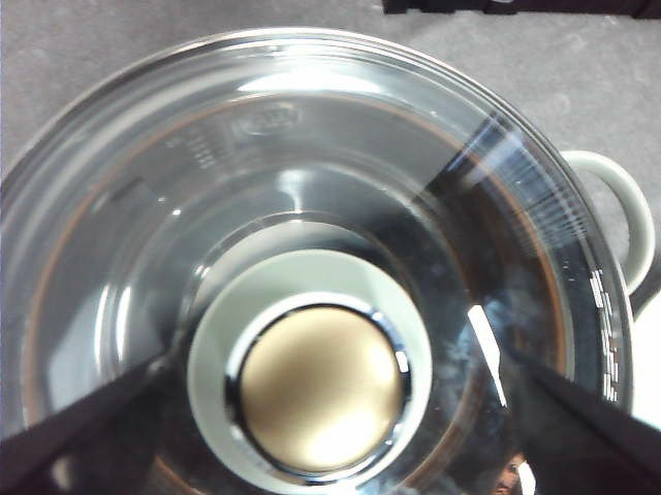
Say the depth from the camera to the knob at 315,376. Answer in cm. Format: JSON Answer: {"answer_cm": 11.1}
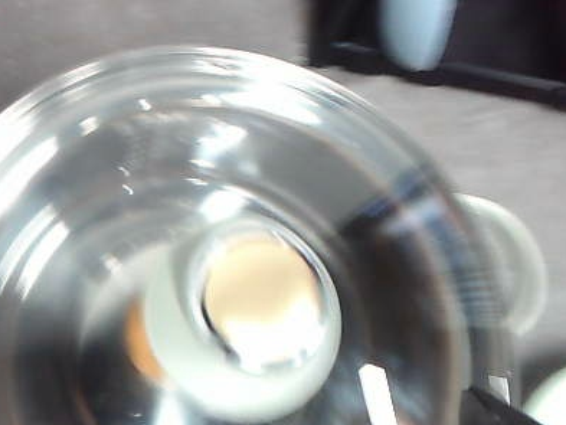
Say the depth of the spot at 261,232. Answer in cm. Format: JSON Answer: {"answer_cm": 21.5}
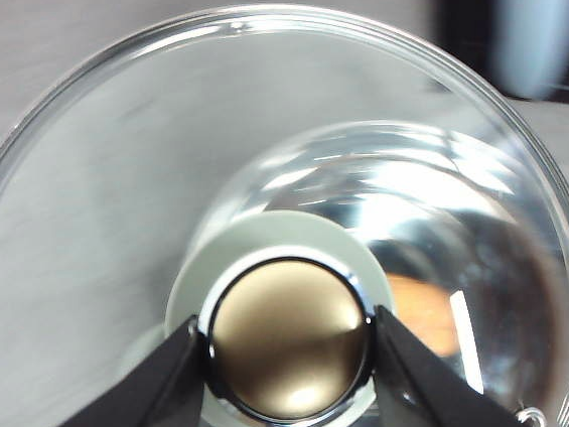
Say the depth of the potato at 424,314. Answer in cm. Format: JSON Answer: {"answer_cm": 24.1}
